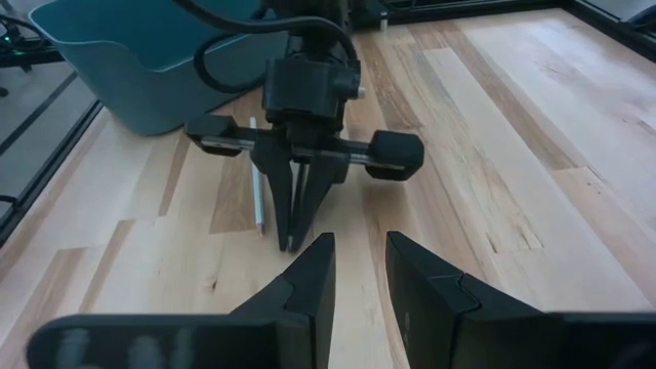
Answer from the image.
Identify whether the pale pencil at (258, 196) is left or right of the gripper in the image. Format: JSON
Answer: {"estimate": "left"}
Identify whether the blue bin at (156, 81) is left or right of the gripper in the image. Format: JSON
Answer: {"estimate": "left"}
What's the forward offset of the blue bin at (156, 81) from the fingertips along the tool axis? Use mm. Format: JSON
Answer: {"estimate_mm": 257}
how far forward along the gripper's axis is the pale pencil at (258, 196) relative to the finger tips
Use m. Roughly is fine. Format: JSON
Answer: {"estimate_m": 0.19}
